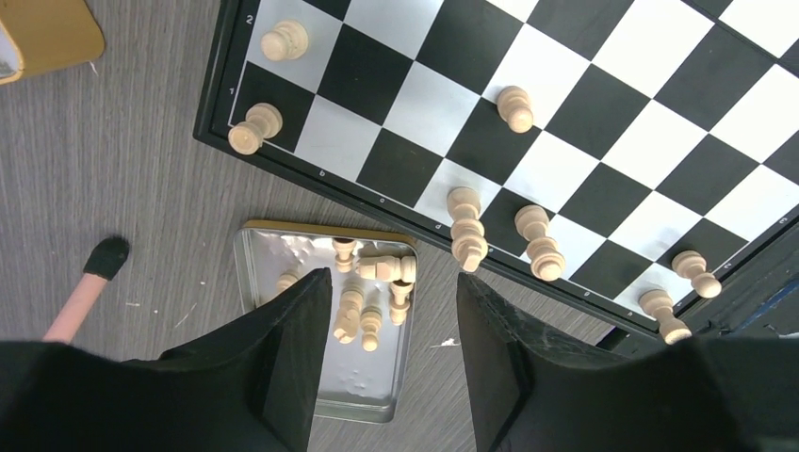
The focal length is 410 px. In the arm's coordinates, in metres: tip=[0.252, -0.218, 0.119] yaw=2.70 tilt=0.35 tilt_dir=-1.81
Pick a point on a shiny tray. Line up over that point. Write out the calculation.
Shiny tray: pixel (278, 247)
Spot straight below the gripper: (404, 184)
Error right in the image ≈ -0.085 m
Error up in the image ≈ -0.058 m
Image right, in the arm's axes = (cos(yaw), sin(yaw)) = (cos(2.70), sin(2.70)) = (-0.904, 0.427)
Image up, in the arm's axes = (-sin(yaw), cos(yaw)) = (-0.427, -0.904)
Move = error right * image right + error up * image up = -0.085 * (-0.904, 0.427) + (-0.058) * (-0.427, -0.904) = (0.102, 0.016) m
New position = tip + move = (0.252, -0.218) + (0.102, 0.016) = (0.354, -0.202) m
Distance to move = sqrt(0.102^2 + 0.016^2) = 0.103 m
Lined up before the move (within 0.02 m)? 0.103 >= 0.02, so no
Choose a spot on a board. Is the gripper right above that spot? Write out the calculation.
Board: pixel (653, 160)
Spot straight below the gripper: (404, 184)
Error right in the image ≈ 0.127 m
Error up in the image ≈ 0.018 m
Image right, in the arm's axes = (cos(yaw), sin(yaw)) = (cos(2.70), sin(2.70)) = (-0.904, 0.427)
Image up, in the arm's axes = (-sin(yaw), cos(yaw)) = (-0.427, -0.904)
Move = error right * image right + error up * image up = 0.127 * (-0.904, 0.427) + 0.018 * (-0.427, -0.904) = (-0.122, 0.038) m
New position = tip + move = (0.252, -0.218) + (-0.122, 0.038) = (0.130, -0.180) m
Distance to move = sqrt((-0.122)^2 + 0.038^2) = 0.128 m
Lined up (within 0.02 m)? 0.128 >= 0.02, so no
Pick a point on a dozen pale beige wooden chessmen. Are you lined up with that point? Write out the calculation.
Dozen pale beige wooden chessmen: pixel (467, 231)
Spot straight below the gripper: (404, 184)
Error right in the image ≈ 0.032 m
Error up in the image ≈ -0.007 m
Image right, in the arm's axes = (cos(yaw), sin(yaw)) = (cos(2.70), sin(2.70)) = (-0.904, 0.427)
Image up, in the arm's axes = (-sin(yaw), cos(yaw)) = (-0.427, -0.904)
Move = error right * image right + error up * image up = 0.032 * (-0.904, 0.427) + (-0.007) * (-0.427, -0.904) = (-0.026, 0.020) m
New position = tip + move = (0.252, -0.218) + (-0.026, 0.020) = (0.226, -0.198) m
Distance to move = sqrt((-0.026)^2 + 0.020^2) = 0.033 m
Lined up (within 0.02 m)? 0.033 >= 0.02, so no
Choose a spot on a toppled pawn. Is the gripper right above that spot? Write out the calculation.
Toppled pawn: pixel (400, 287)
Spot straight below the gripper: (404, 184)
Error right in the image ≈ -0.002 m
Error up in the image ≈ -0.077 m
Image right, in the arm's axes = (cos(yaw), sin(yaw)) = (cos(2.70), sin(2.70)) = (-0.904, 0.427)
Image up, in the arm's axes = (-sin(yaw), cos(yaw)) = (-0.427, -0.904)
Move = error right * image right + error up * image up = -0.002 * (-0.904, 0.427) + (-0.077) * (-0.427, -0.904) = (0.035, 0.069) m
New position = tip + move = (0.252, -0.218) + (0.035, 0.069) = (0.287, -0.149) m
Distance to move = sqrt(0.035^2 + 0.069^2) = 0.077 m
Lined up (within 0.02 m)? 0.077 >= 0.02, so no
